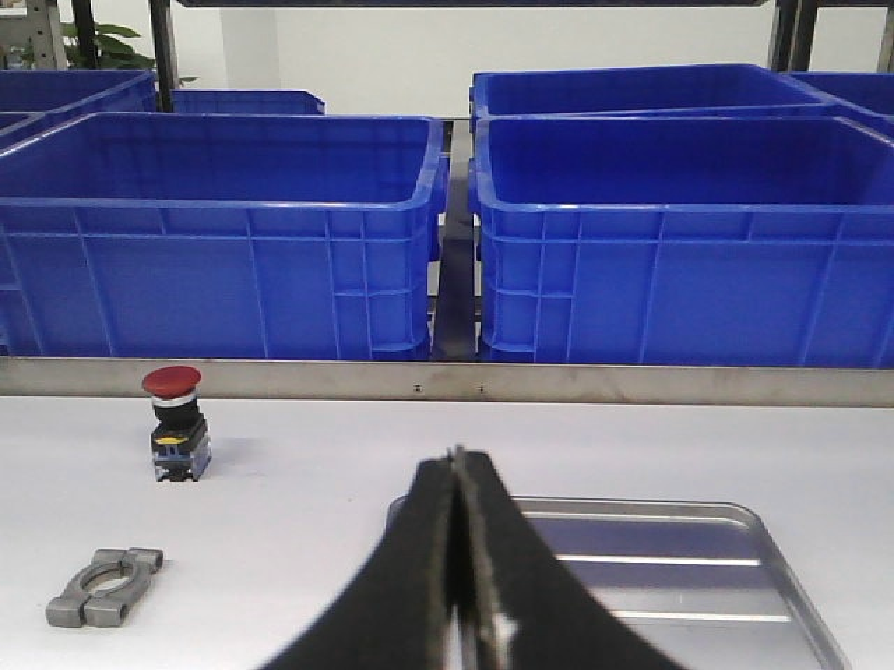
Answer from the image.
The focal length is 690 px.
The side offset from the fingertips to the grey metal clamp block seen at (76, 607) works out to 8 in left.
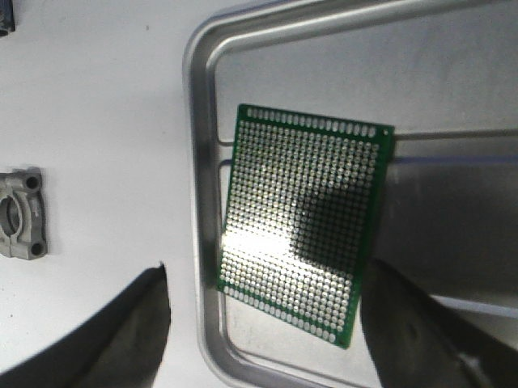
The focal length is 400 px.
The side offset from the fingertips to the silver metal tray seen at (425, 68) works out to 2 in right.
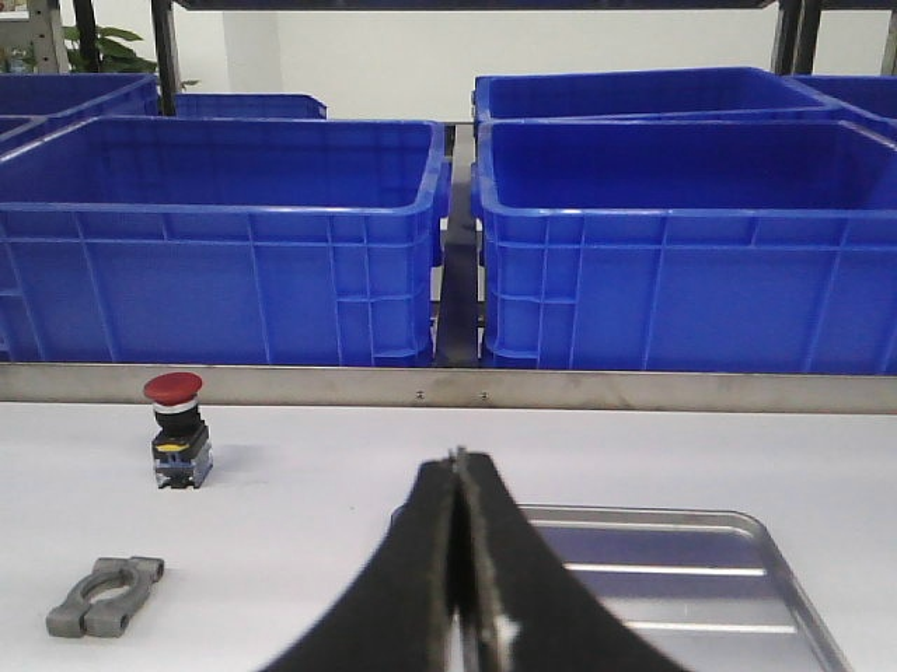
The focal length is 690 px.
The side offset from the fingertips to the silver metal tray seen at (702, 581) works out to 6 in right.
